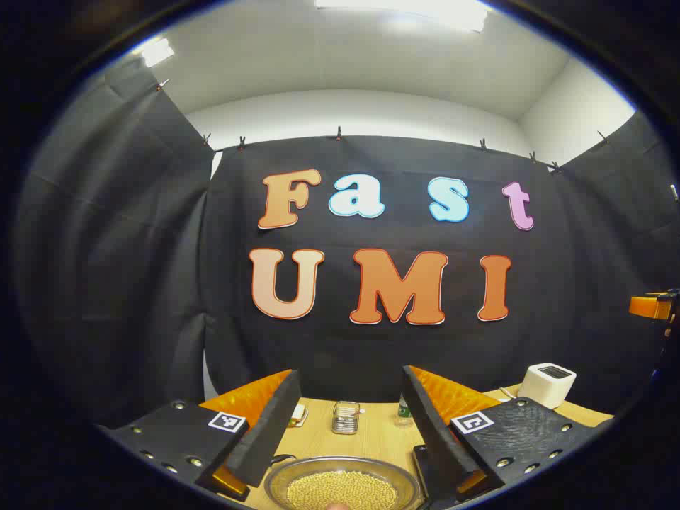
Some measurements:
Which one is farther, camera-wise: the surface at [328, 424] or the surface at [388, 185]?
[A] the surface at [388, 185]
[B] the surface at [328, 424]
A
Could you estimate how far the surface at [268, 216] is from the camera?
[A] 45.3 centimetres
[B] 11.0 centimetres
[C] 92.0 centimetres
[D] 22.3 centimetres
C
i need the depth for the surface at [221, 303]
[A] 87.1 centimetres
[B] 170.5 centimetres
A
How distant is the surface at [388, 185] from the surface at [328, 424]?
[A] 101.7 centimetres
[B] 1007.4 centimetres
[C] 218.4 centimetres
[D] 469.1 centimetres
A
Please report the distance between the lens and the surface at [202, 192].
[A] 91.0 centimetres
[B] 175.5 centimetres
A
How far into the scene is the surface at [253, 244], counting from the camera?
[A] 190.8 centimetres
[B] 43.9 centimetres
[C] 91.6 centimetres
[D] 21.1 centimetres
C
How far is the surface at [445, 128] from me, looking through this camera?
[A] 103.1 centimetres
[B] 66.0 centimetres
A
